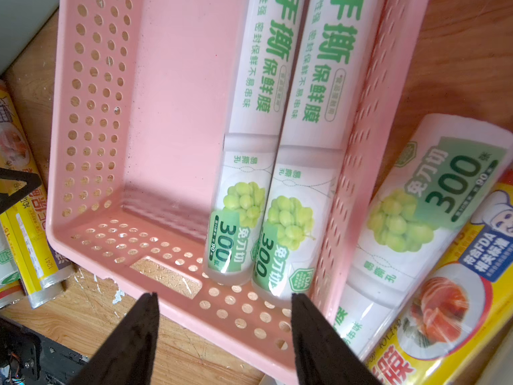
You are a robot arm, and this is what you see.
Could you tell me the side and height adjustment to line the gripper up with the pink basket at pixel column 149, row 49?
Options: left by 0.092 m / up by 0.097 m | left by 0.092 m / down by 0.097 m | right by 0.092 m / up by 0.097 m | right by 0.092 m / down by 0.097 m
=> left by 0.092 m / up by 0.097 m
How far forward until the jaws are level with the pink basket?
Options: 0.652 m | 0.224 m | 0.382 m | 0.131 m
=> 0.224 m
